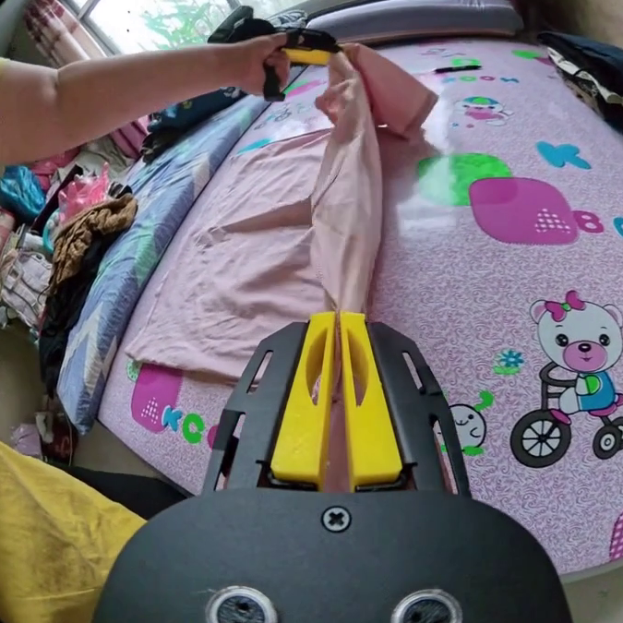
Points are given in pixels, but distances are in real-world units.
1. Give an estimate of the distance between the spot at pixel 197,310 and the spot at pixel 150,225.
45.3 centimetres
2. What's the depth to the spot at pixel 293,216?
52.6 centimetres
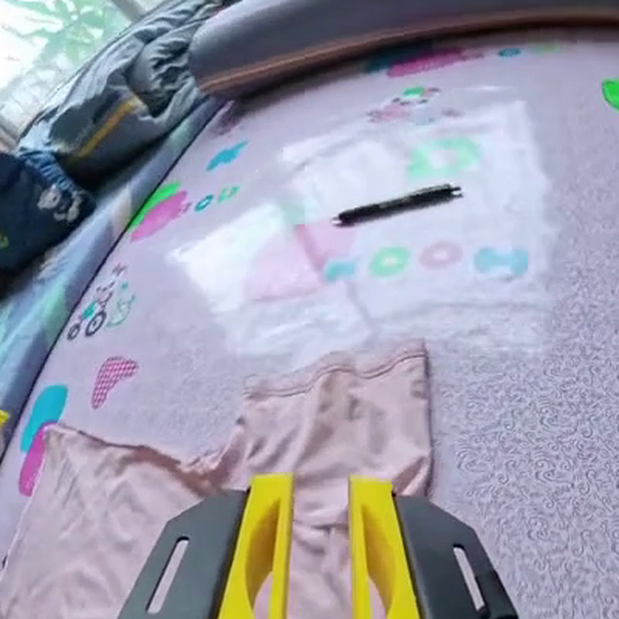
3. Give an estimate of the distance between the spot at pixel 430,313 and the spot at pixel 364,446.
18.0 centimetres
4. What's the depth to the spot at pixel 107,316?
94.9 centimetres
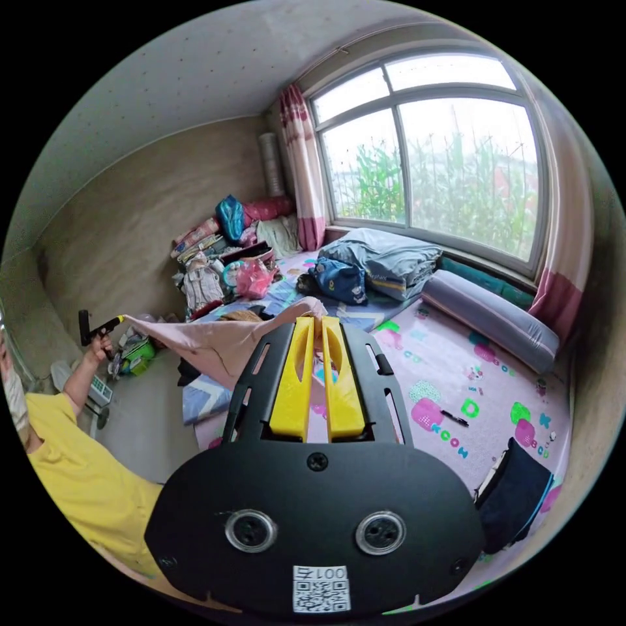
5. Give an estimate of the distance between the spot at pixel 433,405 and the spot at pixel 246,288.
187.1 centimetres
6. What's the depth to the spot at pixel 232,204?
234.3 centimetres
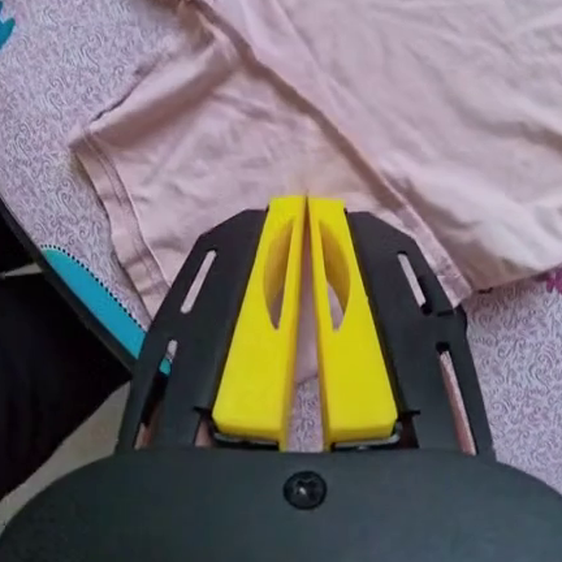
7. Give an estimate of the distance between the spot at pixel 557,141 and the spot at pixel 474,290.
12.5 centimetres
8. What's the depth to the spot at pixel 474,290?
22.1 centimetres
